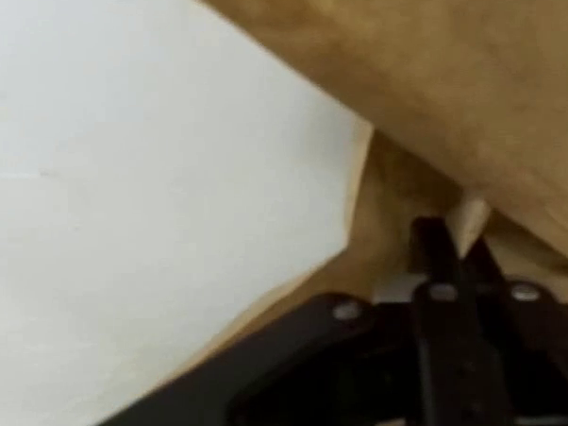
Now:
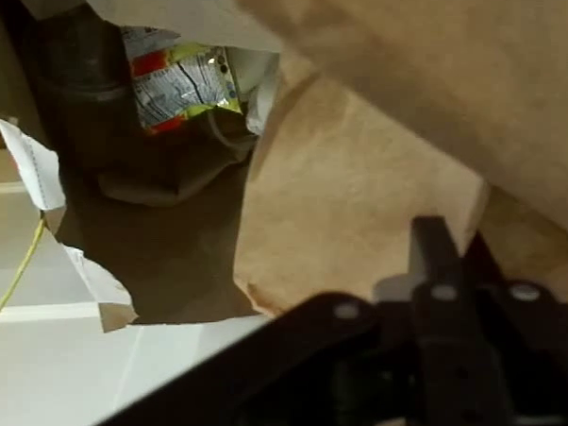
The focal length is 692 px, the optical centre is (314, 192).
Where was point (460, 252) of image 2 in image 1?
on the gripper
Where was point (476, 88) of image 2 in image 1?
moved
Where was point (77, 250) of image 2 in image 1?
out of view
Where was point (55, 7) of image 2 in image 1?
out of view
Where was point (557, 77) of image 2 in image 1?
moved
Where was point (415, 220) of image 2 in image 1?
moved
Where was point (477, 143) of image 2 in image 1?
moved
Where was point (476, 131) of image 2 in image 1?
moved
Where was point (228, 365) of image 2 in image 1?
on the gripper
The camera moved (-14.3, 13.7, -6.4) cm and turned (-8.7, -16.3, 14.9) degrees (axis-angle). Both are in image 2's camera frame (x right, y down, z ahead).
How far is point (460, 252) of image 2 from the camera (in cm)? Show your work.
Match in image 1: it moves with the camera, so can't triangulate
Depth by eye: about 14.8 cm
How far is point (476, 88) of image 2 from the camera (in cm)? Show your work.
Match in image 1: it moved, so can't triangulate
Depth by eye: about 14.1 cm
